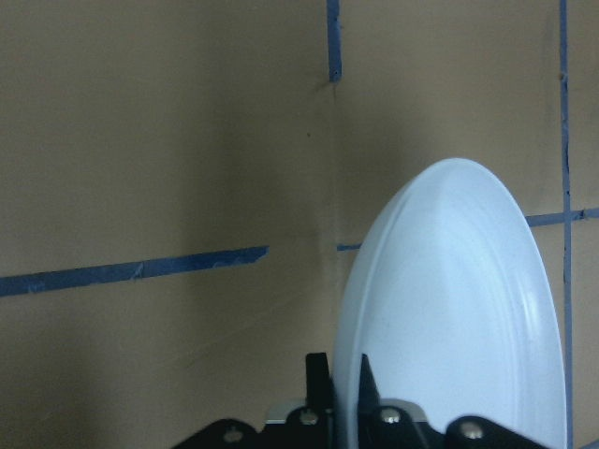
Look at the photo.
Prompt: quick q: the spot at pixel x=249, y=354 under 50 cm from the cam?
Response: yes

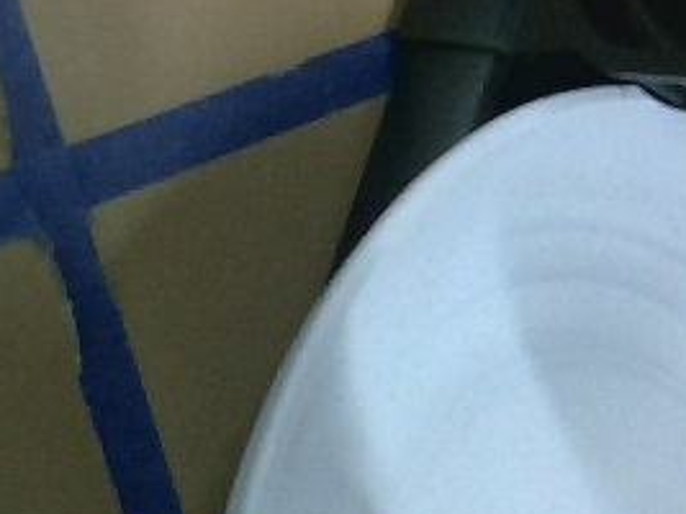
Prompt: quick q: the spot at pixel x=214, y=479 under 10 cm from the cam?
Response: no

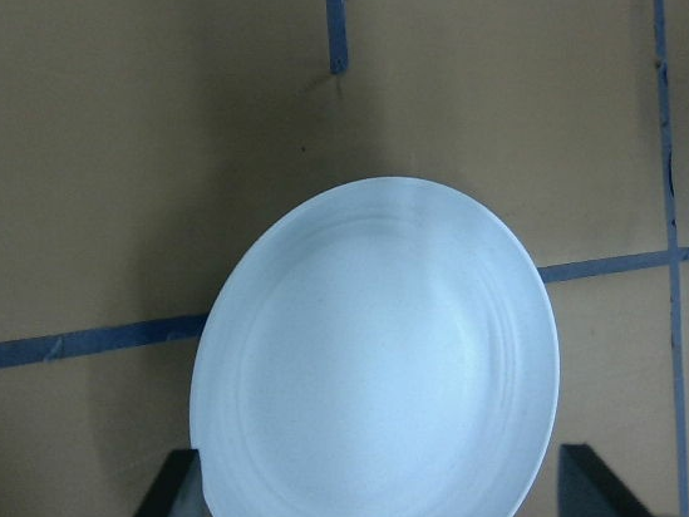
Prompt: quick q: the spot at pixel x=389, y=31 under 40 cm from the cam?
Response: yes

